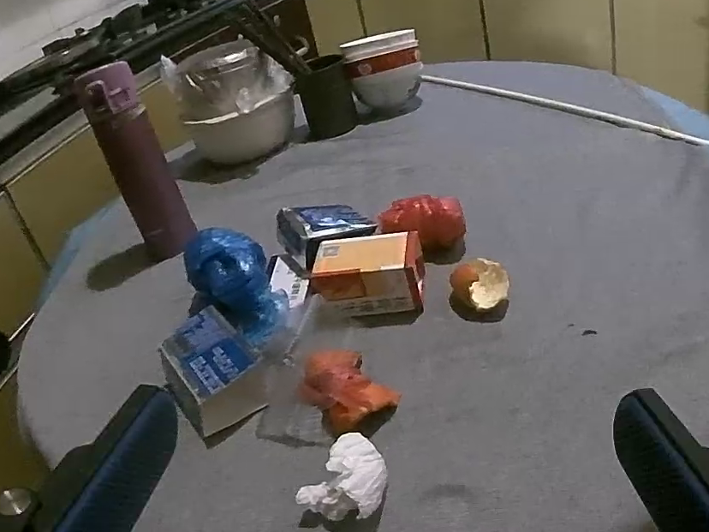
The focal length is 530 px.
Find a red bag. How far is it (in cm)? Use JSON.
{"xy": [422, 218], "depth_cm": 45.0}
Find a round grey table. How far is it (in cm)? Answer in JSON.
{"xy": [596, 248], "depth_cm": 42.8}
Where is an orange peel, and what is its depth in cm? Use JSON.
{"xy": [480, 285], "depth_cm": 38.9}
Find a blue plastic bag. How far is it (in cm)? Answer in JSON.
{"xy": [227, 272], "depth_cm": 41.8}
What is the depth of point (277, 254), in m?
0.49
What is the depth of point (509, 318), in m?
0.38
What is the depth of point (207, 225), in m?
0.60
